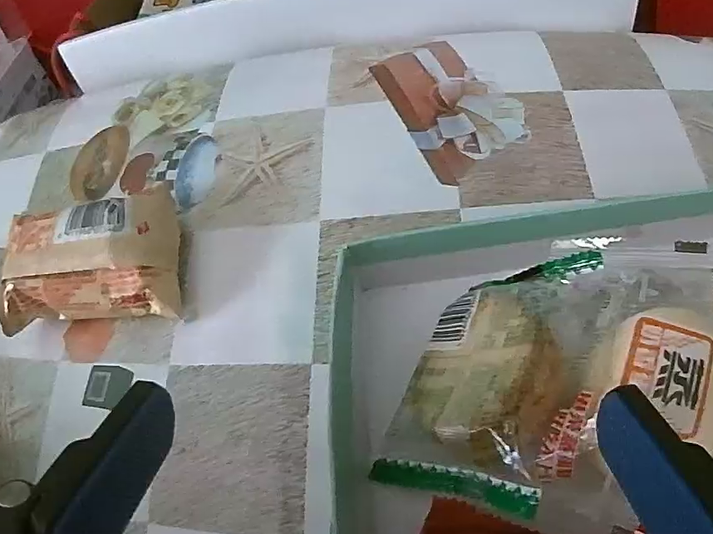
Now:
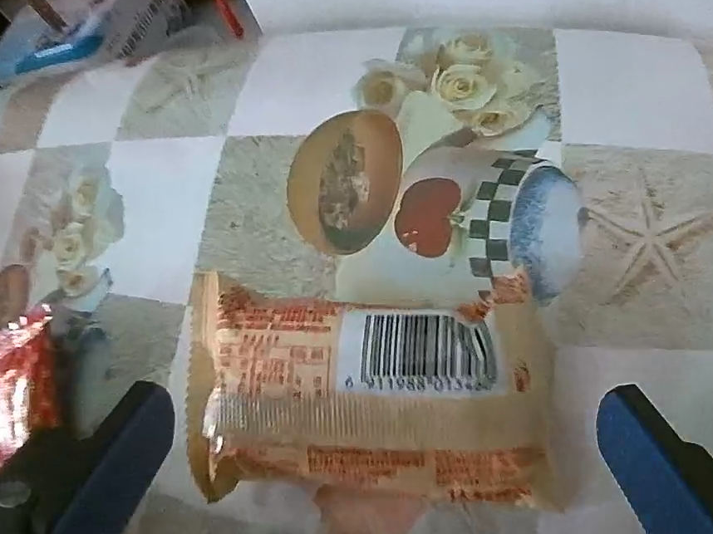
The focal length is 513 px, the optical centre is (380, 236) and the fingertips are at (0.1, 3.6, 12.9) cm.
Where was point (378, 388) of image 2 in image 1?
[71, 236]
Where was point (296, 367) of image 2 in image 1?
[40, 234]
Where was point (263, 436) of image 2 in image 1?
[23, 273]
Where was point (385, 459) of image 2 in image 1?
[77, 279]
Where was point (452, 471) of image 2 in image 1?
[109, 284]
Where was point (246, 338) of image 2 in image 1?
[23, 229]
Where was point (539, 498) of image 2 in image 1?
[161, 304]
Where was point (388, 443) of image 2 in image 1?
[76, 267]
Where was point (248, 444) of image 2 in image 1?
[17, 280]
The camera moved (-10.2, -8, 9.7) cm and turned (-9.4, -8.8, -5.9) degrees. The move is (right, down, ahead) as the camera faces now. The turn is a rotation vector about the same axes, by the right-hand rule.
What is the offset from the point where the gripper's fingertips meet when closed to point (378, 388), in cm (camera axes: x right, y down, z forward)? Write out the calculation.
Match in image 1: (71, 236)
Lens distortion: significant, but it mostly cancels in the depth
Without the rotation = (71, 236) rotated by (9.4, 8.8, 5.9) degrees = (171, 128)
Shift in y = 128 - 388 = -260 px
Pixels from centre = 128 - 236 = -108 px
Depth = (focal length × move down - pixels from centre × move ahead) / shift = (513 × (-8) - (-108) × 9.7) / (-260) = (-4104 - (-1047.6)) / (-260) = -3056.4 / (-260) = 11.8 cm
Right of the camera = (x - centre x) × depth / focal length = (378 - 380) × 11.8 / 513 = 0.0 cm
Down from the camera = (y - centre y) × depth / focal length = (388 - 236) × 11.8 / 513 = 3.5 cm
Offset = (right, down, depth) - fingertips = (0.0, 3.5, 11.8) - (0.1, 3.6, 12.9) = (-0.1, -0.1, -1.1) cm
Would closing now pinch that exact spot? yes
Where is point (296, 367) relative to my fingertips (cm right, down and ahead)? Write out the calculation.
Match in image 1: (40, 234)
Lens distortion: significant, but it mostly cancels in the depth
Without the rotation = (40, 234) rotated by (9.4, 8.8, 5.9) degrees = (145, 124)
Shift in y = 124 - 367 = -243 px
Pixels from centre = 124 - 236 = -112 px
Depth = (focal length × move down - pixels from centre × move ahead) / shift = (513 × (-8) - (-112) × 9.7) / (-243) = (-4104 - (-1086.4)) / (-243) = -3017.6 / (-243) = 12.4 cm
Right of the camera ≈ -2.1 cm
Down from the camera ≈ 3.3 cm
Offset = (right, down, depth) - fingertips = (-2.1, 3.3, 12.4) - (0.1, 3.6, 12.9) = (-2.2, -0.3, -0.5) cm
Would closing now pinch that exact spot? maybe
